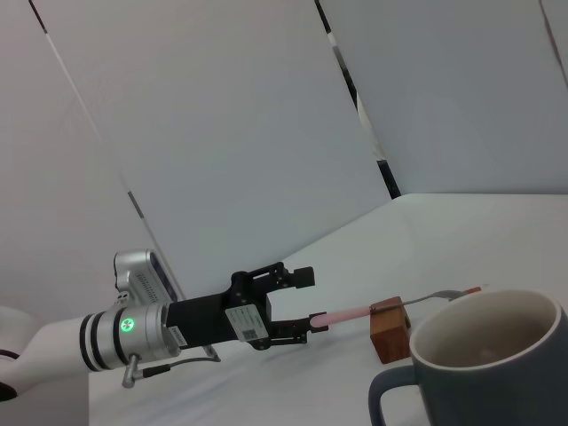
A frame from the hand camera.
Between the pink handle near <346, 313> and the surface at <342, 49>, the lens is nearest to the pink handle near <346, 313>.
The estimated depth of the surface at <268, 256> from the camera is 91.9 cm.
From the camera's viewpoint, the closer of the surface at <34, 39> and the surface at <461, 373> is the surface at <461, 373>.
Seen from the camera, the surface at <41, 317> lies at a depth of 80.1 cm.
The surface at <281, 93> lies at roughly 91.0 cm from the camera.
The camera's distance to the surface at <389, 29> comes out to 80.1 cm.
